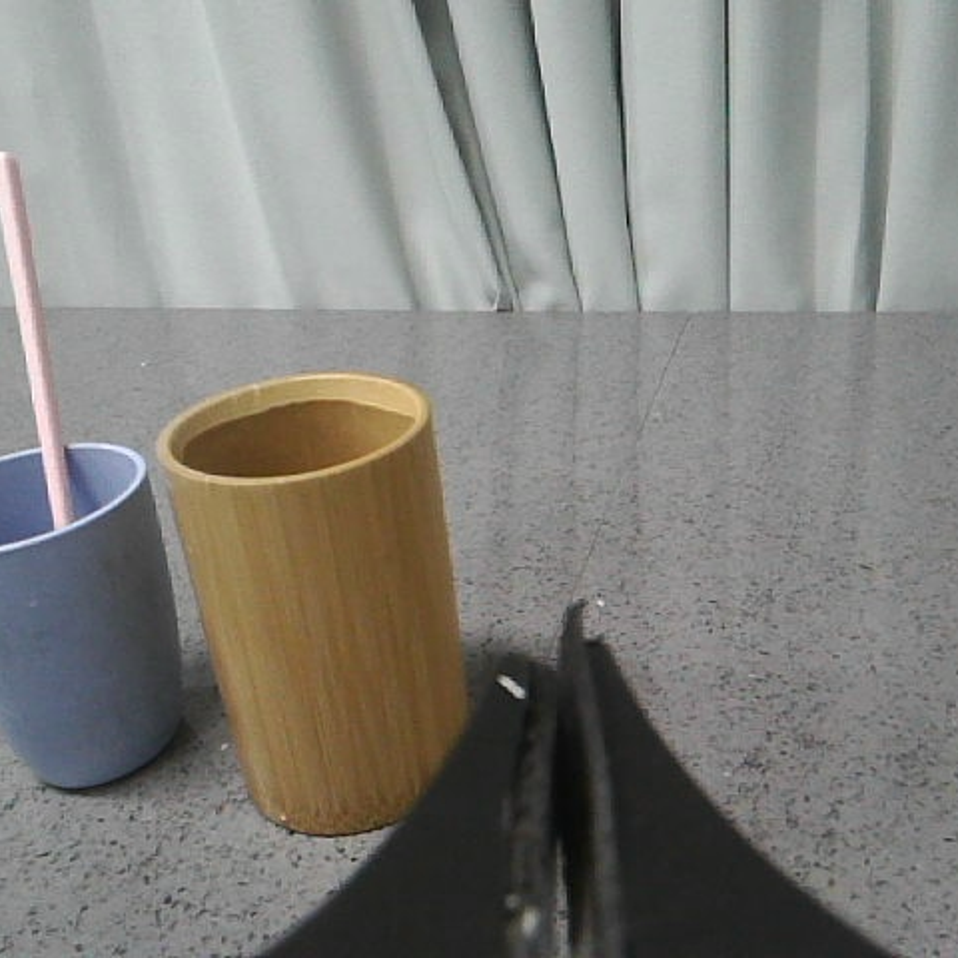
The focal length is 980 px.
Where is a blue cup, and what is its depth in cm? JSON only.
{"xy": [54, 619], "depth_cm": 30.9}
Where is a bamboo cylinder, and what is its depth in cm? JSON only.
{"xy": [304, 478], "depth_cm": 26.8}
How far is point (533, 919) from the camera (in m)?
0.066
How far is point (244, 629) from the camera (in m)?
0.290
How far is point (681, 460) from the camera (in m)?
0.548
